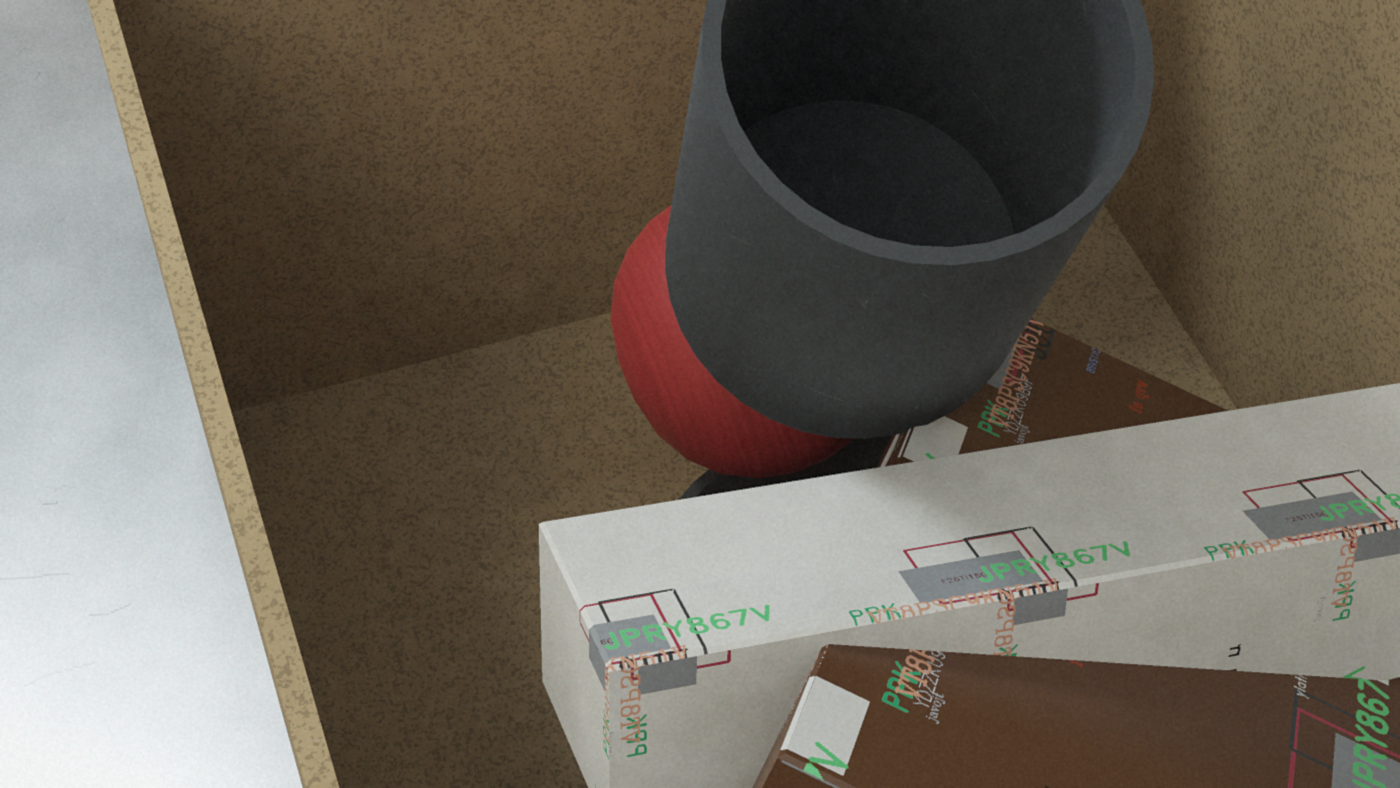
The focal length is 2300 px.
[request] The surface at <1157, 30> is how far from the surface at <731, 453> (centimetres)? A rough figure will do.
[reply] 18 cm.
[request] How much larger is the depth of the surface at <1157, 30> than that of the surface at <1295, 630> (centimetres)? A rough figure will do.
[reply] 17 cm.
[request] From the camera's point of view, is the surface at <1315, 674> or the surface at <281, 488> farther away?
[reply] The surface at <281, 488>.
